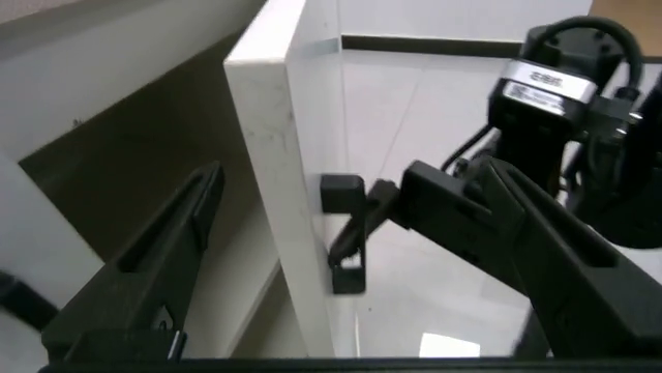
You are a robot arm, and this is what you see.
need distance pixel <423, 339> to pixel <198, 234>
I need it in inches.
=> 31 in
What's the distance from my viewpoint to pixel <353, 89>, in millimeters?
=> 1545 mm
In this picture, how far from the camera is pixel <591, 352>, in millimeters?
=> 76 mm
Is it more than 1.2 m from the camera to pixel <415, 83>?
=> yes
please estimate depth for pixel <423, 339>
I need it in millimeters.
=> 773 mm
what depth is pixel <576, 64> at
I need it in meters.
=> 0.20 m
